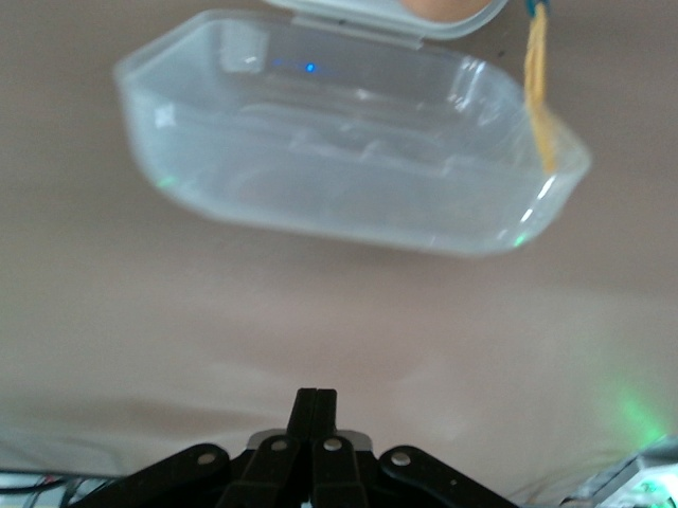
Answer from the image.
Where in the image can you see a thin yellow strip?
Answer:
(540, 95)
